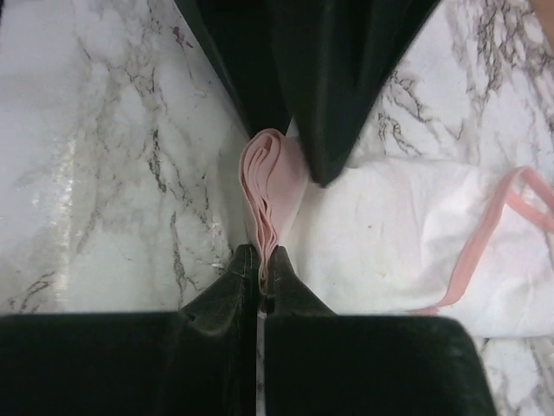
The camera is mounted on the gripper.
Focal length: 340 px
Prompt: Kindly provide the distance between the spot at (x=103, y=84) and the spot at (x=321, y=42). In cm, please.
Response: 11.7 centimeters

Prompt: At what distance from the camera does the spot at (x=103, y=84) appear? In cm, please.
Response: The spot at (x=103, y=84) sits about 15.5 centimeters away.

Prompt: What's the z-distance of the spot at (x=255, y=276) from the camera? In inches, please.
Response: Around 4.2 inches.

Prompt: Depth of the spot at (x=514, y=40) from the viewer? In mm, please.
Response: 269 millimeters.

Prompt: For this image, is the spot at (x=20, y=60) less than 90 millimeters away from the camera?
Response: No

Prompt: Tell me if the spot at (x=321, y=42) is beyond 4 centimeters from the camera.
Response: Yes

